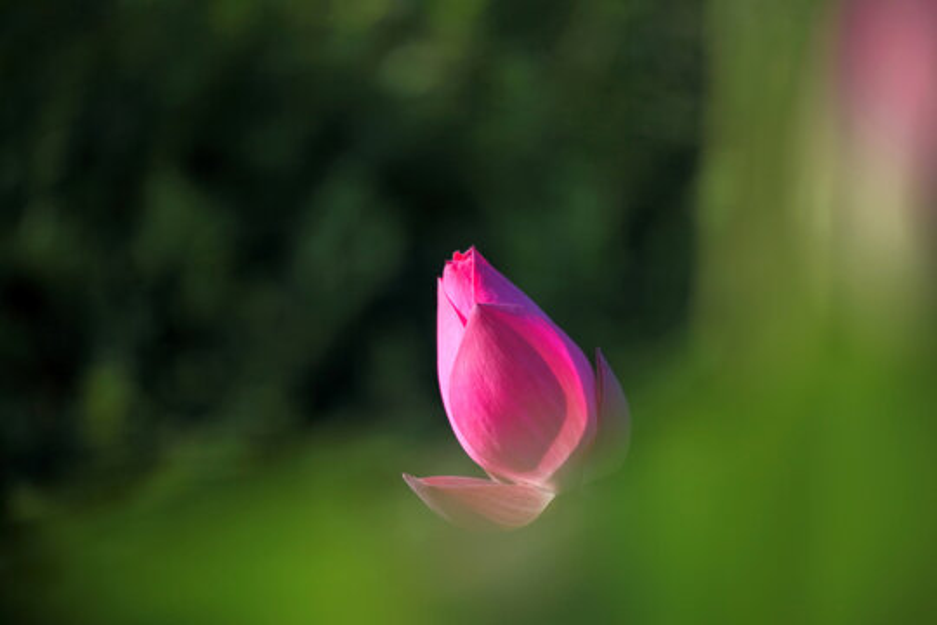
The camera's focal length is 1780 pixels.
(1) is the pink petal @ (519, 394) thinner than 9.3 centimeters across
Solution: yes
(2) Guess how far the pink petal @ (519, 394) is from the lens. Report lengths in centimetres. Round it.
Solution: 70
